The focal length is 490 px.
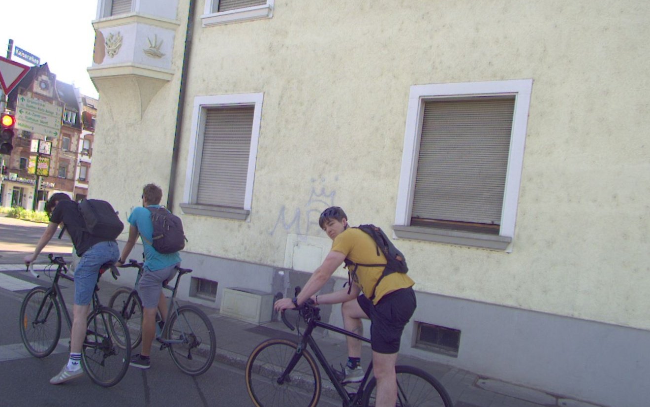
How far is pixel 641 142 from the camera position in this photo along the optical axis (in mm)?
5891

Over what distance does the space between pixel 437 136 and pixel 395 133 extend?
570mm

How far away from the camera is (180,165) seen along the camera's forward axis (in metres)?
8.84

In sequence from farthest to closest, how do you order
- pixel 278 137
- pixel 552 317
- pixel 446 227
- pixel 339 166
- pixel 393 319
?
pixel 278 137, pixel 339 166, pixel 446 227, pixel 552 317, pixel 393 319

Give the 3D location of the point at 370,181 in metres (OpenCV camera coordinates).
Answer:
(0.66, -0.31, 7.22)

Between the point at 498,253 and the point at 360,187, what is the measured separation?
6.77ft

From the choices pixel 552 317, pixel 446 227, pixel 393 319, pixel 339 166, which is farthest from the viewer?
pixel 339 166

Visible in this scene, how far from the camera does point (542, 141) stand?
6299 millimetres

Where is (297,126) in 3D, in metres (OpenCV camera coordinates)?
(-0.45, -1.17, 7.81)

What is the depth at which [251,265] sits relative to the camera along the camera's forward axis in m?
7.88

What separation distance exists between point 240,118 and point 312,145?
65.6 inches

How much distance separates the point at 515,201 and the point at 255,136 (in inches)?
162

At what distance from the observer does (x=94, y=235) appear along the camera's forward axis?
4.14 metres

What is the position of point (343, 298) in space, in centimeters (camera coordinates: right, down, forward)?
(15, 76, 402)

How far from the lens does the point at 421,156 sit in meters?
7.06

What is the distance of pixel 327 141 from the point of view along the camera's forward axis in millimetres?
7578

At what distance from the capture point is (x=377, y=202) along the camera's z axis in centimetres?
714

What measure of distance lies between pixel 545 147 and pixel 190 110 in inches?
232

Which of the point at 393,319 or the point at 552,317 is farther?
the point at 552,317

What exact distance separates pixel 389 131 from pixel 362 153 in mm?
477

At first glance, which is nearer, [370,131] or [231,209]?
[370,131]

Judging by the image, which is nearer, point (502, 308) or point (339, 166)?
point (502, 308)

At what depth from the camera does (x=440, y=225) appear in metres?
6.91
